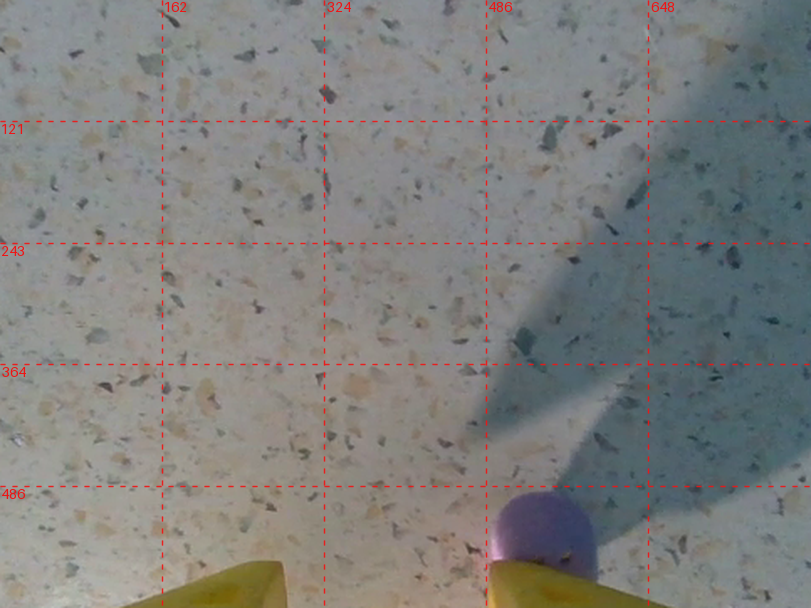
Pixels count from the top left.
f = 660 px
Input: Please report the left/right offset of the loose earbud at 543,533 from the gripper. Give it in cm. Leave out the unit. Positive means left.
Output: -2.4
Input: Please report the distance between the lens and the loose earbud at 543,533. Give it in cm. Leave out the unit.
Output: 10.0
